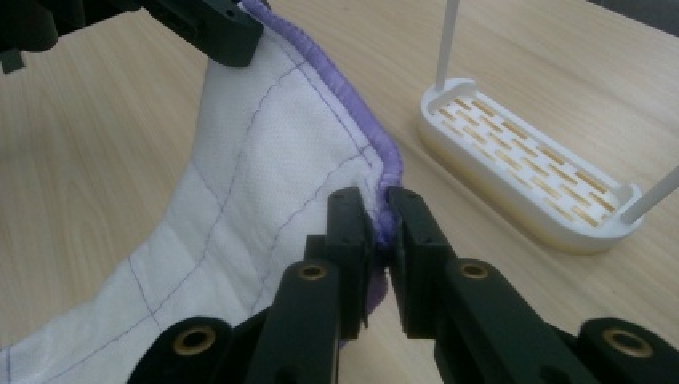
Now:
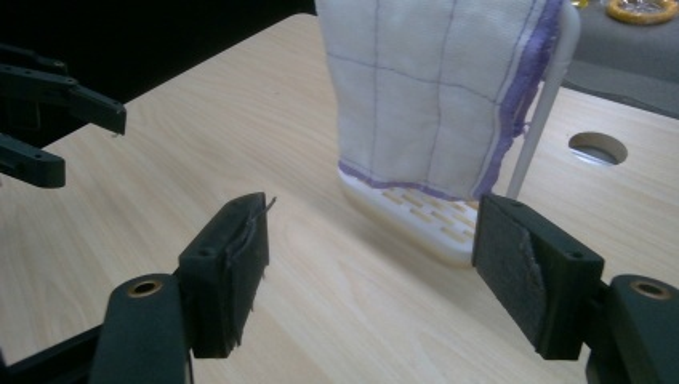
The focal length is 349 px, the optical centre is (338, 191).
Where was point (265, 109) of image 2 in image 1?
[329, 25]
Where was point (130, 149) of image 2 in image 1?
[170, 47]
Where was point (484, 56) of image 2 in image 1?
out of view
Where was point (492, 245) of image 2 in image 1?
on the gripper
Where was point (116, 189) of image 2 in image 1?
[151, 90]
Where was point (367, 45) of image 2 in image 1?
out of view
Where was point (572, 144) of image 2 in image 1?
out of view
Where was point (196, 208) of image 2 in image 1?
hidden
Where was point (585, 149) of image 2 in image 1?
out of view
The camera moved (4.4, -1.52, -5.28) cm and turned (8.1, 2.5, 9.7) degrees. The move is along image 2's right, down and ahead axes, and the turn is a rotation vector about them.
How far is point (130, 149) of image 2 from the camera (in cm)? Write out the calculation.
In image 1: (170, 47)
Lens distortion: small
Corrected for the turn = (170, 47) rotated by (-8.1, -2.5, -9.7) degrees = (141, 130)
Shift in y = 130 - 149 = -19 px
Pixels from centre = 130 - 191 = -61 px
Depth = (focal length * move down - pixels from centre * move ahead) / shift = (349 * (-1.52) - (-61) * (-5.28)) / (-19) = (-530.48 - 322.08) / (-19) = -852.56 / (-19) = 44.9 cm
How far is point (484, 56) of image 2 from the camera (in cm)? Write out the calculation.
In image 1: out of view, so can't triangulate
Depth by eye ≈ 16.7 cm
